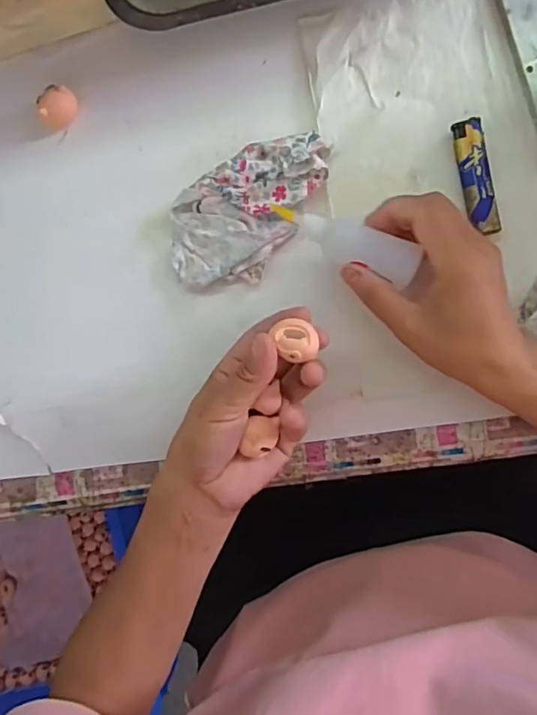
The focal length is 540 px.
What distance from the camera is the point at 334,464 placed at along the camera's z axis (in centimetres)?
40.6

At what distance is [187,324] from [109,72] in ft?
0.67

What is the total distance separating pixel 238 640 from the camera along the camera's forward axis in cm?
44.2

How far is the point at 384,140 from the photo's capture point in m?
0.40

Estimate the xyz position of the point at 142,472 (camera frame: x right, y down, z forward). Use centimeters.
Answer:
(-9.5, 8.7, 41.0)

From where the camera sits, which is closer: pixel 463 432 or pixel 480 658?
pixel 480 658

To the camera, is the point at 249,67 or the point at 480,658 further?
the point at 249,67

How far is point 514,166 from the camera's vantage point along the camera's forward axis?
39.0 cm

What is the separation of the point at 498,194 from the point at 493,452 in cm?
18.7

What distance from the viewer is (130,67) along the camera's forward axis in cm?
41.7

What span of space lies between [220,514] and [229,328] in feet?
0.45

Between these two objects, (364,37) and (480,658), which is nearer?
(480,658)

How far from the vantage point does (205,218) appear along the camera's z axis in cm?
39.8

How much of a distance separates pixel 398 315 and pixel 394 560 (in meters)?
0.21

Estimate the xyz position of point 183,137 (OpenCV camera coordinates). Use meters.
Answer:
(-0.064, -0.166, 0.411)

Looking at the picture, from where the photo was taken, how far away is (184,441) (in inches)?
13.49

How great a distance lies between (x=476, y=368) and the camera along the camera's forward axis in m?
0.33

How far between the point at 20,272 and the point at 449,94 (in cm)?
34.7

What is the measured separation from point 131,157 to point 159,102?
0.153 ft

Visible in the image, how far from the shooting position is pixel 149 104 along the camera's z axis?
1.367 ft

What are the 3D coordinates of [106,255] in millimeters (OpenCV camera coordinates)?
(-122, -77, 413)
